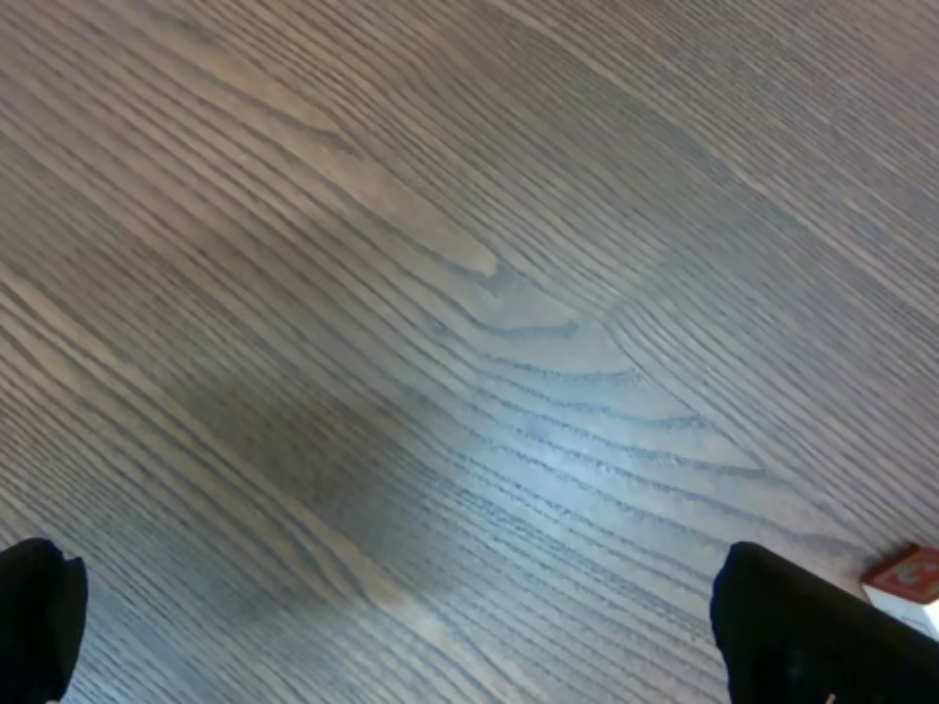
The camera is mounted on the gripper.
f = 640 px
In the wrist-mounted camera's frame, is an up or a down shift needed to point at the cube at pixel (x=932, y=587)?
down
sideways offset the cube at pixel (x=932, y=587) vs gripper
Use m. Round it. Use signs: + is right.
0.20
